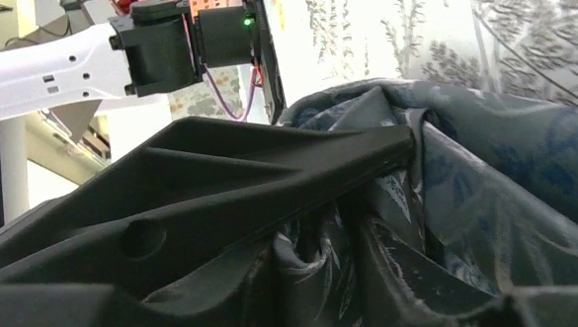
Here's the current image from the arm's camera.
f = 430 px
> How far from point 38,256 is point 437,96? Use inches. Leave out the unit.
4.2
> how far is point 452,148 from point 190,169 in real life
Use inches. Leave out the unit.
3.0
> What's the camera depth reading for point 190,169? Use inches. Leave out the unit.
5.2
> Check whether the distance from the camera to point 452,148 is below 2 inches. Answer yes or no.
No
> What's the distance from my viewpoint to point 398,77? Use inches. Leave out the unit.
6.2
> please estimate depth for point 12,146
Use inches. Leave out the unit.
131.1
> Looking at this photo, what's the depth of point 256,165? Use inches. Leave out the unit.
4.9
